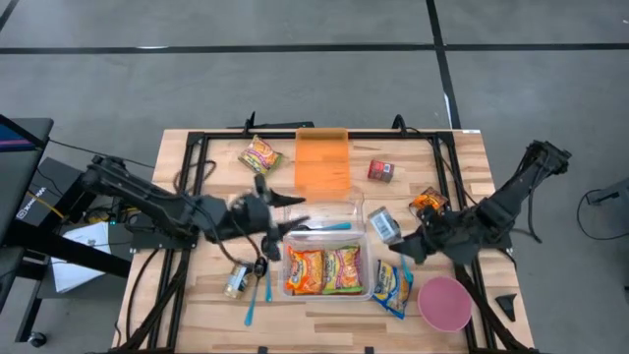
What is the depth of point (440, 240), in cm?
70.1
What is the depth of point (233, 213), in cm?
62.9
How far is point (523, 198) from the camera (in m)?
0.657
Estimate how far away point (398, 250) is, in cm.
75.4
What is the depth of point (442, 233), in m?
0.703
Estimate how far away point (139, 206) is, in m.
0.796
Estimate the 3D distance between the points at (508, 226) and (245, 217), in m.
0.529
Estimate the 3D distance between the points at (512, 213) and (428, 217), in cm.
16.4
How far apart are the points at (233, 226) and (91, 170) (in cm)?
35.5
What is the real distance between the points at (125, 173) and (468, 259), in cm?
71.0
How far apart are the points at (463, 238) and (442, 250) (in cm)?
11.0
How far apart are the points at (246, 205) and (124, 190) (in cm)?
26.0
